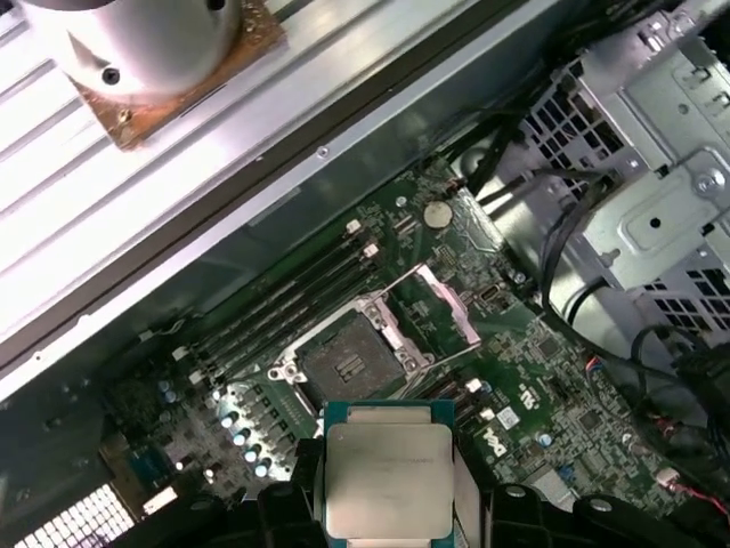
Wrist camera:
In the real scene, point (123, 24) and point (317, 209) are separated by 167 mm, point to point.
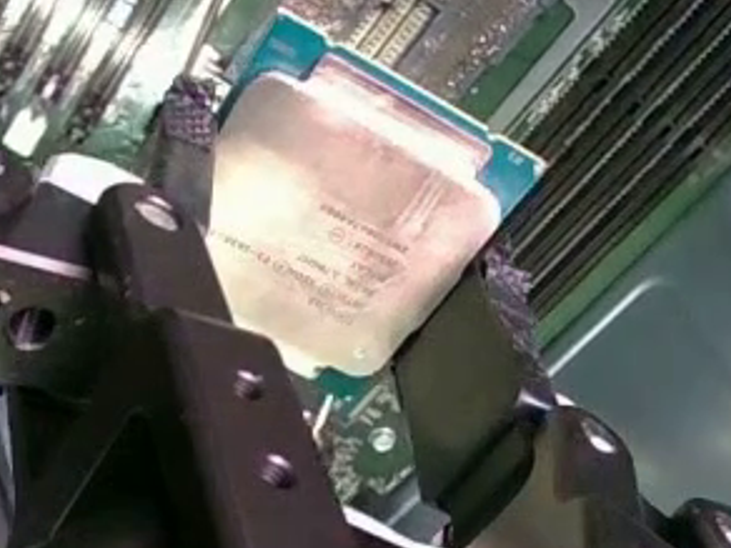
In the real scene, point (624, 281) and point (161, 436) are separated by 203 mm, point to point.
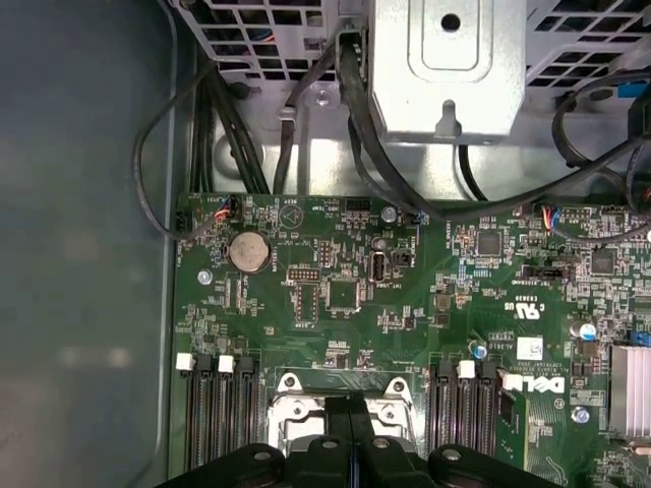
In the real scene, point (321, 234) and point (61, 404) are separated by 130 mm, point to point.
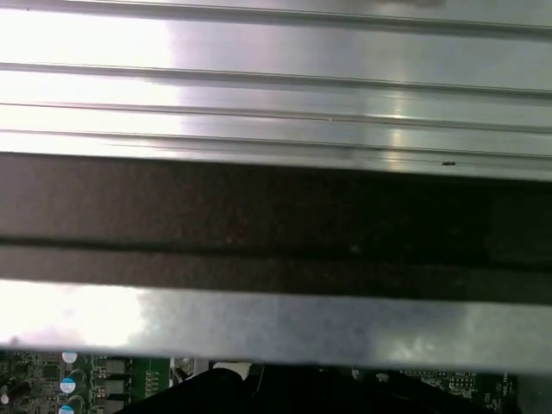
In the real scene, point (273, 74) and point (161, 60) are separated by 69 mm, point to point.
